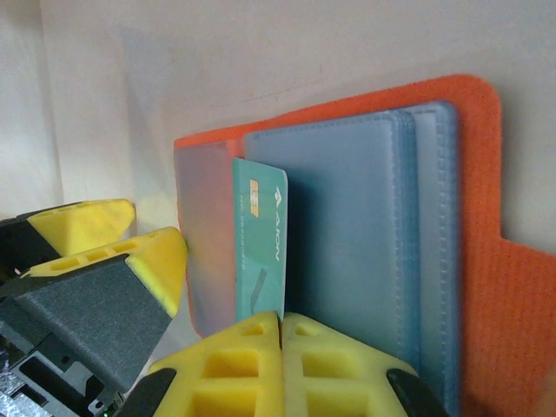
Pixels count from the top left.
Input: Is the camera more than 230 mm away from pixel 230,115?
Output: nope
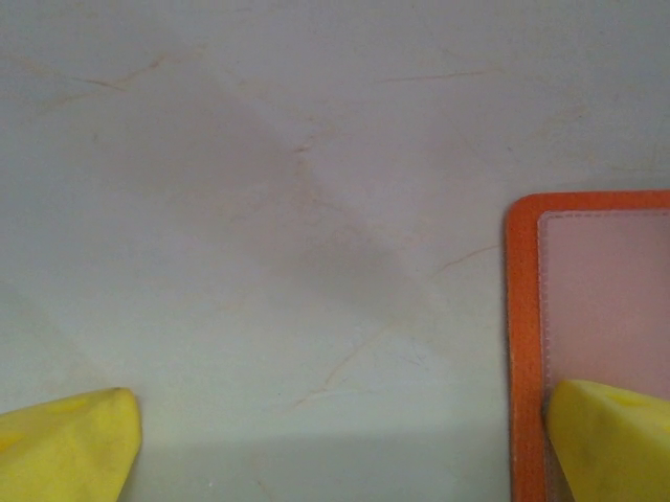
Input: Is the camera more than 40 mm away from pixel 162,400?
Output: yep
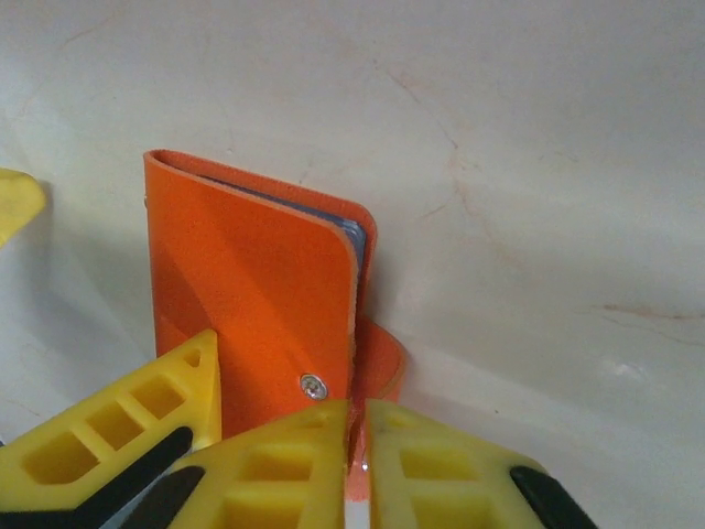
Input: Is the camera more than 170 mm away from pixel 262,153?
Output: nope
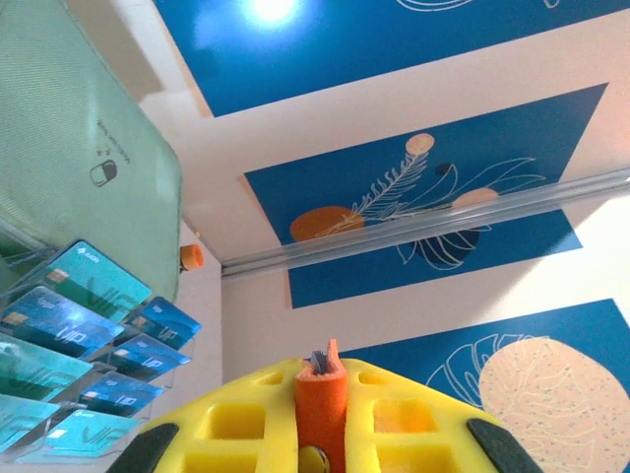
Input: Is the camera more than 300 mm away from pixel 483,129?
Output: yep
